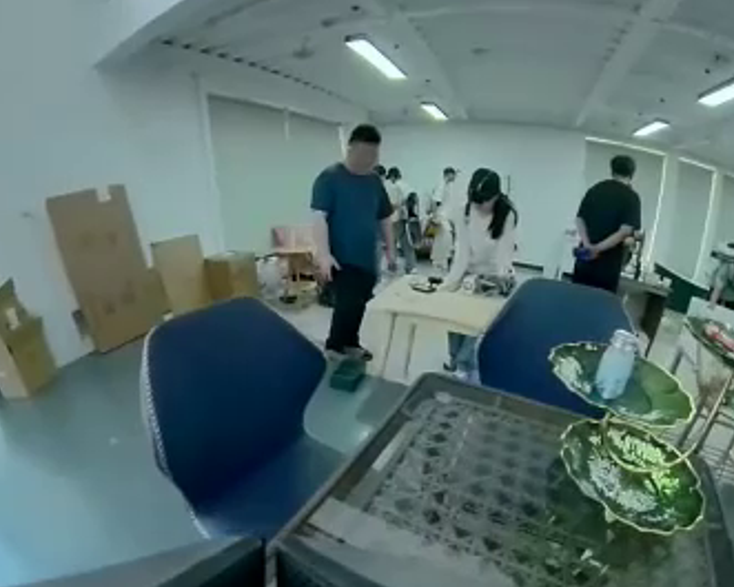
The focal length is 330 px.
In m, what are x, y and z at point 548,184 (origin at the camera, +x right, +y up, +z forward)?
(3.283, 2.020, 6.101)

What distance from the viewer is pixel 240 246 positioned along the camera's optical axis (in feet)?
13.579

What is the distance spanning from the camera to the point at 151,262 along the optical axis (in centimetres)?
287.8

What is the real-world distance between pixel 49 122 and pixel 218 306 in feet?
9.266

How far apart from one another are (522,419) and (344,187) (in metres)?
2.030

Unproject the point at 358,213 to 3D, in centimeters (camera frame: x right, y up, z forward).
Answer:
(-5.2, 55.4, 240.5)

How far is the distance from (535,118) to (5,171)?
7.180m

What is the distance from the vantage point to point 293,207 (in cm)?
516.6

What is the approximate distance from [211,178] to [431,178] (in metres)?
4.273

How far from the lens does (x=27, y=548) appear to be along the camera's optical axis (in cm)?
58.8

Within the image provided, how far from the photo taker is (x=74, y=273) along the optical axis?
1.970 meters

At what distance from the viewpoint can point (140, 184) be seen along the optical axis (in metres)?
2.736

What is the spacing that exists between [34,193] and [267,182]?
118.13 inches

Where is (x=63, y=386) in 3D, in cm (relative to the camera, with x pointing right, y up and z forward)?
(-207.0, -54.3, 163.7)

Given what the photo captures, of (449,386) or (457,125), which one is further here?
(457,125)

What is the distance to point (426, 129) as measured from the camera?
251.90 inches

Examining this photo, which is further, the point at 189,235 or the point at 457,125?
the point at 457,125

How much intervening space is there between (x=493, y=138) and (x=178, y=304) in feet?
19.546

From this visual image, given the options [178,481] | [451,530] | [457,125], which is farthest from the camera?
[457,125]

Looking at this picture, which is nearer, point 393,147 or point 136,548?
point 136,548

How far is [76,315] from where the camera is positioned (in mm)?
2091

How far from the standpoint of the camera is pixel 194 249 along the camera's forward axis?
3345 mm

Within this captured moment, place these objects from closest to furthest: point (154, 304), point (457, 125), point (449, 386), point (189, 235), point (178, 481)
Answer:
point (178, 481) < point (449, 386) < point (154, 304) < point (189, 235) < point (457, 125)
